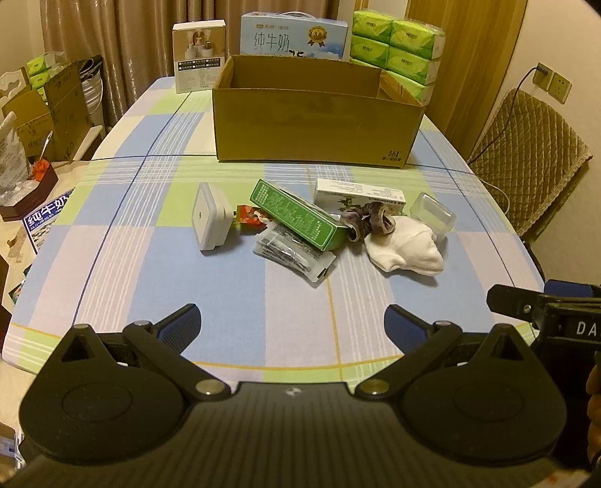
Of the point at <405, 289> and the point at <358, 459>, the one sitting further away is the point at <405, 289>.
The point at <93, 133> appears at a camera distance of 108.8 cm.
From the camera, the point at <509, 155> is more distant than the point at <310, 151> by 29.9 cm.
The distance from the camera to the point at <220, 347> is 24.8 cm.
